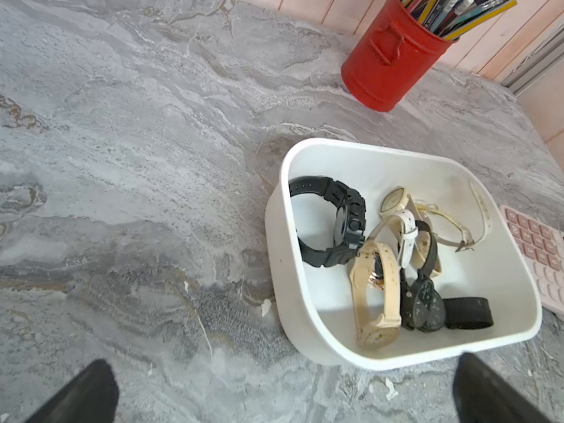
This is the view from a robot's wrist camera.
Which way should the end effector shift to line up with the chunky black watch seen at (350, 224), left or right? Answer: For the chunky black watch seen at (350, 224), it's right.
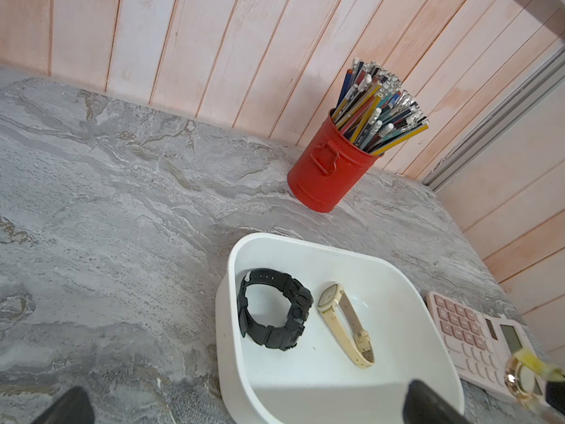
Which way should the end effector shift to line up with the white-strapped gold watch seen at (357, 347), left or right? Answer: For the white-strapped gold watch seen at (357, 347), it's right.
